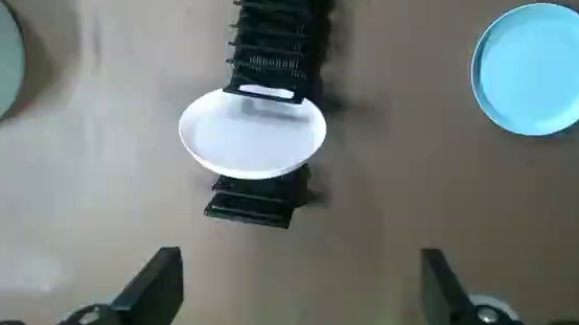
Query: Does the black rack at [281, 27] appear on the left or right relative to the tool tip?
Result: left
Query: In this image, is the white plate at [242, 137] less than 10 in from the tips of the fingers? Reply YES or NO.
Result: NO
Query: in gripper-cam coordinates, is the black rack at [281, 27] an up move or a down move?
Result: up
Query: After a 40 in push forward along its pointing axis, is the end effector still shy of the black rack at [281, 27]? Reply YES or NO.
Result: NO
